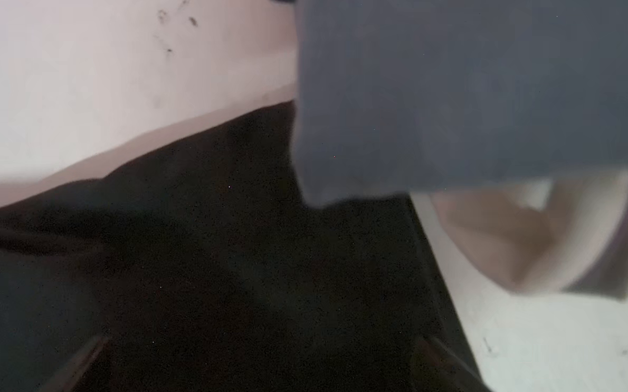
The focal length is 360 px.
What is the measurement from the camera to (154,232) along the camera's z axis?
0.436 ft

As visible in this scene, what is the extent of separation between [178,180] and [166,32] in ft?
0.218

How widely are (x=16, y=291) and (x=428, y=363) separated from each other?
136 millimetres

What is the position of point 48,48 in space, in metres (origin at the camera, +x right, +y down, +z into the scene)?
(-0.127, -0.066, 0.147)

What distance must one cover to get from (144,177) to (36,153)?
0.064m

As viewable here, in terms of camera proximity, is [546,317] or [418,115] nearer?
[418,115]

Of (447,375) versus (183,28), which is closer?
(447,375)

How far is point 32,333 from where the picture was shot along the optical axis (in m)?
0.115

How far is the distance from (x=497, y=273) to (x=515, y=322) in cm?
6.5

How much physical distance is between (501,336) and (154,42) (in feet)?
0.588

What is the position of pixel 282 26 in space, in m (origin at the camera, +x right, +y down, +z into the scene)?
(-0.014, -0.069, 0.147)

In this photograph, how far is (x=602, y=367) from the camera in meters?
0.150

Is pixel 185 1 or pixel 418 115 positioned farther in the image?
pixel 185 1

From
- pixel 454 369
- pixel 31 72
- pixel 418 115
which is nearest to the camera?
pixel 418 115

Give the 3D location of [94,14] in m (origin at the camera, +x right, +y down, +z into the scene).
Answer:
(-0.104, -0.080, 0.147)

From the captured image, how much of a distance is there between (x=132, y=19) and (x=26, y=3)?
0.057 metres

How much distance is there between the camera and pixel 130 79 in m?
0.147

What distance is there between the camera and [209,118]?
148 mm

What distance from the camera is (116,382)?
0.347 feet

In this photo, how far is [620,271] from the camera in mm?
93

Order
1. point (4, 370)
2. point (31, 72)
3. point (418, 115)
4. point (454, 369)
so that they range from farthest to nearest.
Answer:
point (31, 72), point (4, 370), point (454, 369), point (418, 115)

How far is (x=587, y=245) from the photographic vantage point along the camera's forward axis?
82mm

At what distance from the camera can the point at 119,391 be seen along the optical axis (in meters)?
0.105
